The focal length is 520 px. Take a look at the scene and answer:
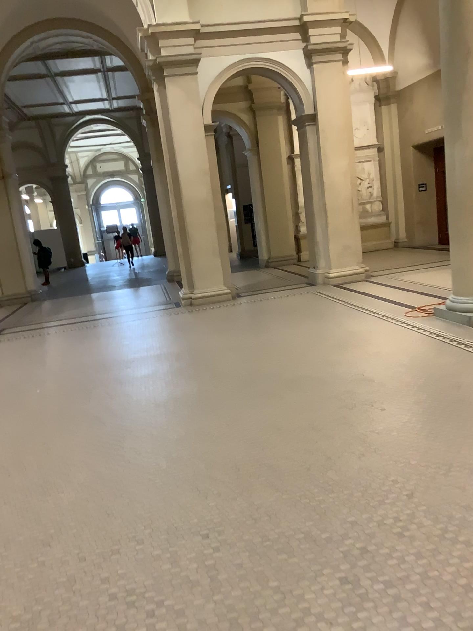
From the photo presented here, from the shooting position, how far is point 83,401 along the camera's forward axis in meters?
4.69

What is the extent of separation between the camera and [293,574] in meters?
2.21

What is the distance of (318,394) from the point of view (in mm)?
4250

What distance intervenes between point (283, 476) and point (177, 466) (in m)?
0.70

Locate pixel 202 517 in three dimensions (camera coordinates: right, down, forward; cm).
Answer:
(-17, 108, 270)

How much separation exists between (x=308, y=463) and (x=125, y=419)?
1.69m

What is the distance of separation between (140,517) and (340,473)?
1.13 metres

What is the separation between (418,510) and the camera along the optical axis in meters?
2.56

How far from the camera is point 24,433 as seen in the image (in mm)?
4137

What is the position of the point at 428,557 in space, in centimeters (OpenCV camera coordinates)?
(82, 105, 223)

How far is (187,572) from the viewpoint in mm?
2305

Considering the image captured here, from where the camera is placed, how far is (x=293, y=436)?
3531 millimetres

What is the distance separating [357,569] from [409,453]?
107 cm

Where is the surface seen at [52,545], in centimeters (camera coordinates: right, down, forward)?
(-93, 119, 265)

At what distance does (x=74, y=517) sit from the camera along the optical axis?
286 centimetres

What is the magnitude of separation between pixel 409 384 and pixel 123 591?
2.81 m

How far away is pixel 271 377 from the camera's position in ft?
15.8
